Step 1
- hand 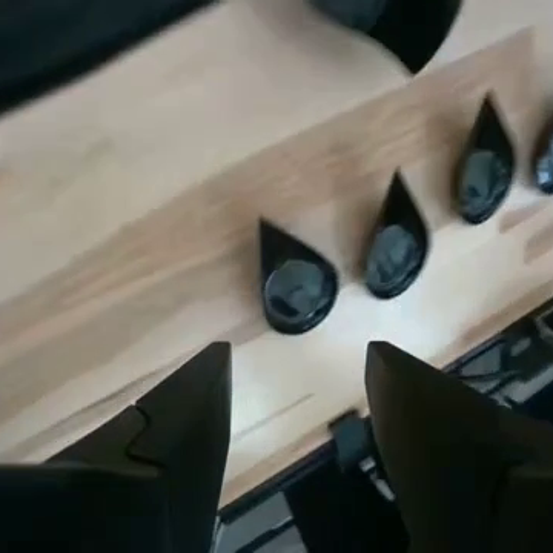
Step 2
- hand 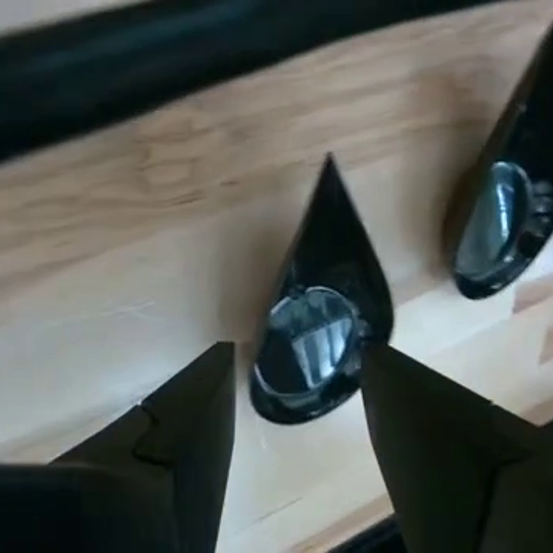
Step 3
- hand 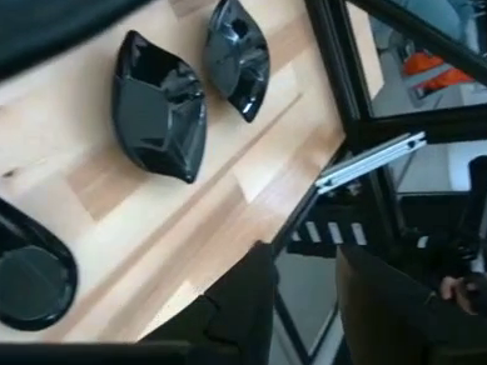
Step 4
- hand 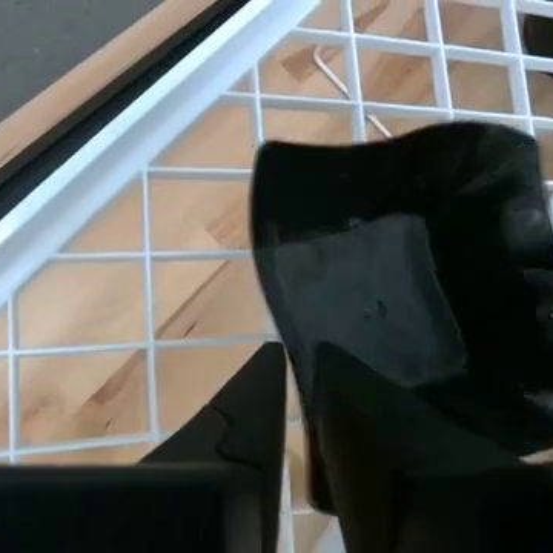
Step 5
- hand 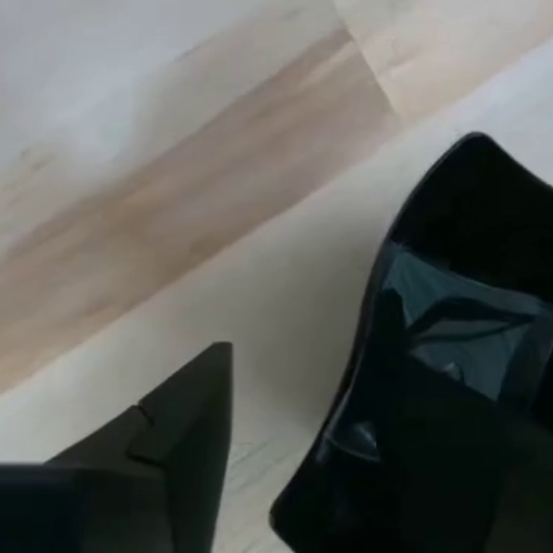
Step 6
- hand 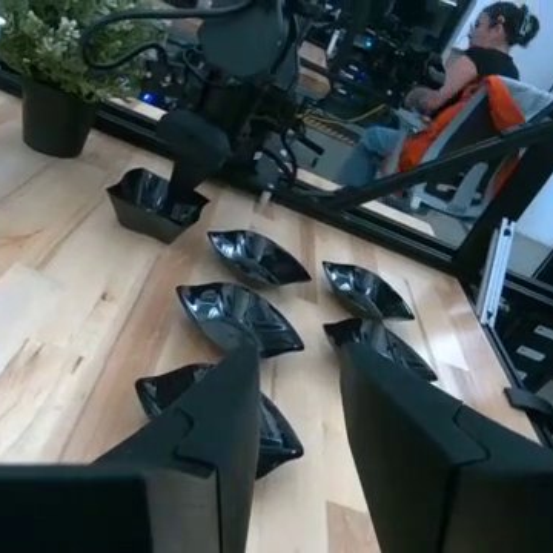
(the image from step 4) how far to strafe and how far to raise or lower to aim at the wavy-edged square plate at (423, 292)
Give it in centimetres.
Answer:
2.9 cm to the right and 1.3 cm up, roughly.
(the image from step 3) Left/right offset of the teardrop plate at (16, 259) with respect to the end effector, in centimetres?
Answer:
For the teardrop plate at (16, 259): 14.9 cm to the left.
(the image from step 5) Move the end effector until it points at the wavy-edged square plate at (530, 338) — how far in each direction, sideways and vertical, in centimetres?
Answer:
Correction is 4.9 cm to the right and 0.7 cm up.
